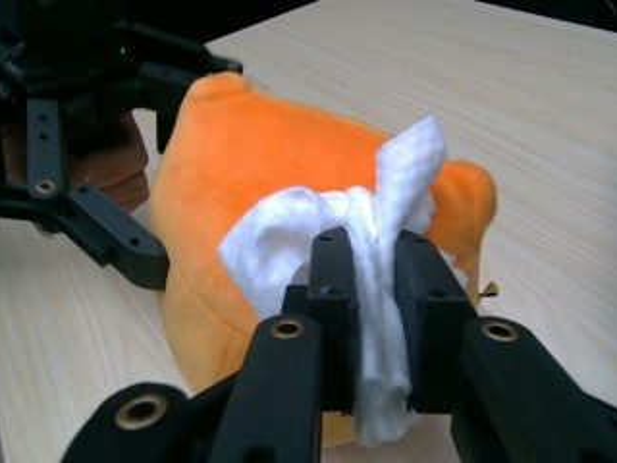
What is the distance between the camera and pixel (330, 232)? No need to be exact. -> I'd say 10 cm.
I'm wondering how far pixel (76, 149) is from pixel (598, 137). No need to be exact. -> Roughly 34 cm.
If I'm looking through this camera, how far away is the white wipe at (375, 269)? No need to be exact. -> Its depth is about 9 cm.
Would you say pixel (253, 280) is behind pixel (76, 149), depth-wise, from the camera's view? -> No.
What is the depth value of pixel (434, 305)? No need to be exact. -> Its depth is about 7 cm.
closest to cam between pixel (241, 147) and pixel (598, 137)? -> I'd say pixel (241, 147).
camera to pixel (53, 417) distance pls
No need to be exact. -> Roughly 22 cm.
